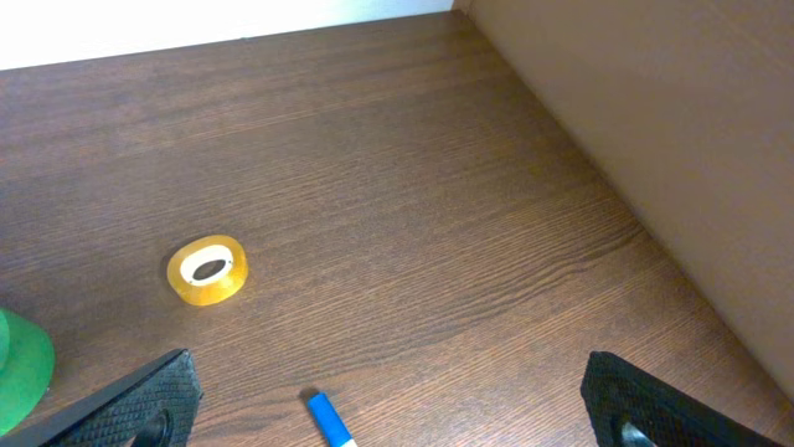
To get to the green tape roll at (26, 345), must the small yellow tape roll at (202, 291) move right or left in the picture? Answer: left
Would advancing the gripper 100mm along its pointing direction carry the fingertips beyond the point level with the small yellow tape roll at (202, 291)? Answer: no
